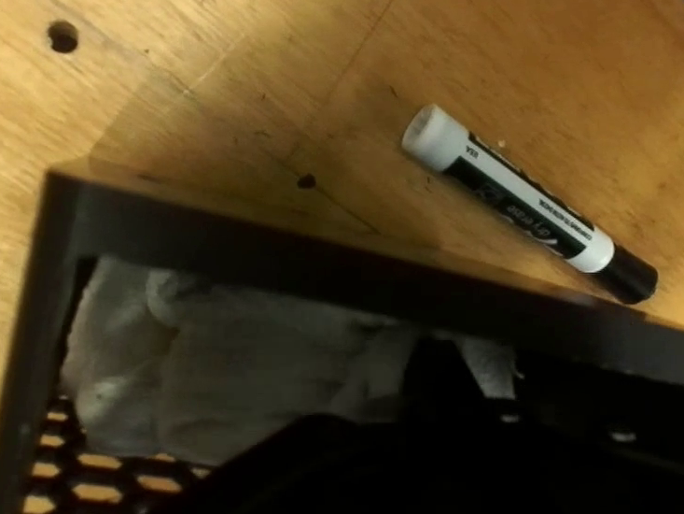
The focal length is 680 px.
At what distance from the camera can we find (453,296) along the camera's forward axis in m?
0.116

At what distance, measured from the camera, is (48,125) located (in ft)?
0.702

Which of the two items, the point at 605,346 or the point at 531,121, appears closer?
the point at 605,346

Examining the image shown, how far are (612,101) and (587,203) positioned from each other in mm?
40

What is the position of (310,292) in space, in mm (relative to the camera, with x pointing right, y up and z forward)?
(-5, -6, 108)

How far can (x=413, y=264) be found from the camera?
11.4 cm

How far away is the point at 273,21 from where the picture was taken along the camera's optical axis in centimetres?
23.1

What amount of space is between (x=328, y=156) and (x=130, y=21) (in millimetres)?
78

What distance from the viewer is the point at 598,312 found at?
0.127 m

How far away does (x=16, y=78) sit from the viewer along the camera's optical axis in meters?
0.209

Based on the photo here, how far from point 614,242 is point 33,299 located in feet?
0.804

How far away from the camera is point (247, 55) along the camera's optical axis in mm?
230

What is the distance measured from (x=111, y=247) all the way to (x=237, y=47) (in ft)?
0.485

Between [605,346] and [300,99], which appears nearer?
[605,346]

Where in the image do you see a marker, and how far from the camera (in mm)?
[530, 208], 251 mm

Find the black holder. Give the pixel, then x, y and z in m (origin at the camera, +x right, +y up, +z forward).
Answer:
(311, 270), at (-0.005, -0.002, 0.107)

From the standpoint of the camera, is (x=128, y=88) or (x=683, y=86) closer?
(x=128, y=88)

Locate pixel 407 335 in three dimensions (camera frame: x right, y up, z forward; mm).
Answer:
(16, -20, 174)

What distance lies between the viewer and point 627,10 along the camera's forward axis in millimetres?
270

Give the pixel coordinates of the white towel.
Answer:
[255,364]
